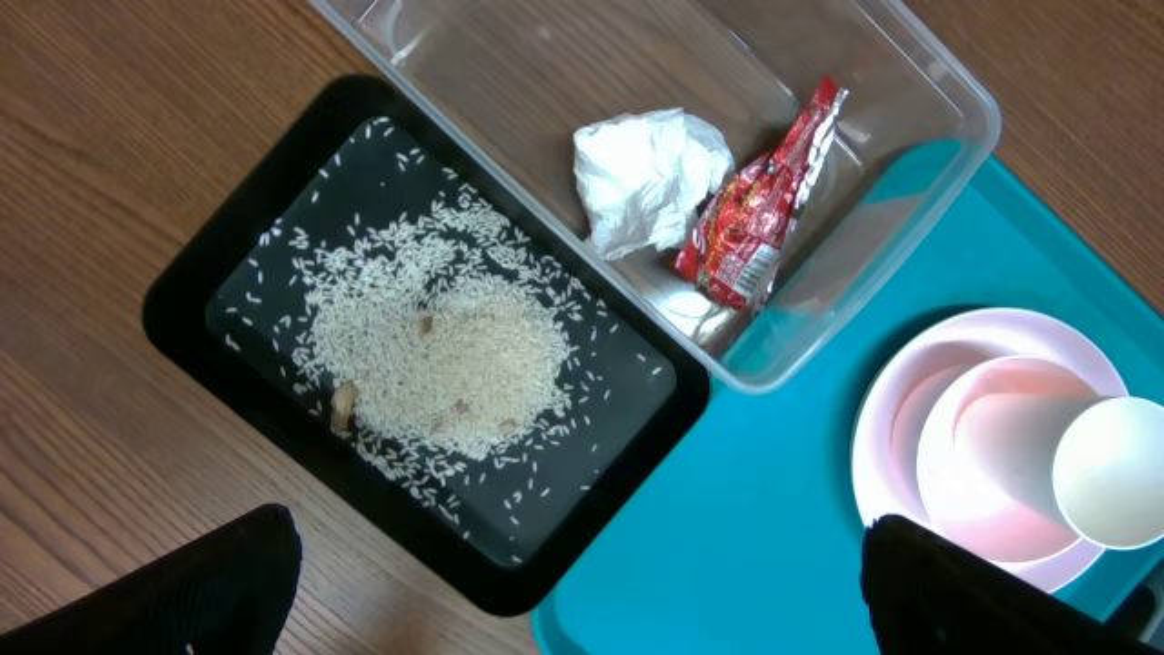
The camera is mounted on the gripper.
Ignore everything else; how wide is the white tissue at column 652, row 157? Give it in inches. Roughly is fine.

about 3 inches

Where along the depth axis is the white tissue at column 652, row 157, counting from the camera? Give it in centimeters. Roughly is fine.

about 31 centimeters

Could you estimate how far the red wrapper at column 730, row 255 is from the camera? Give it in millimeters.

about 328 millimeters

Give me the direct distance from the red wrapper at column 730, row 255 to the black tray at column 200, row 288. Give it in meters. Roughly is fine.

about 0.30 meters

